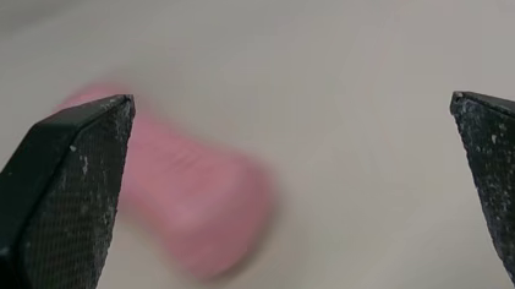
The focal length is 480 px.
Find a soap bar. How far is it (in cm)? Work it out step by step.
Position in the image: (180, 189)
Edge pixels: (164, 247), (211, 146)
Apparent size = √((211 - 164)² + (247 - 146)²) = 111 px
Physical size ≈ 3.7 cm
Distance = focal length · physical size / apparent size = 480 · 3.7 / 111 = 16.0 cm
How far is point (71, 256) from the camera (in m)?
0.069
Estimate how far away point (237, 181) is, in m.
0.158
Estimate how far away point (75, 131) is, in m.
0.073
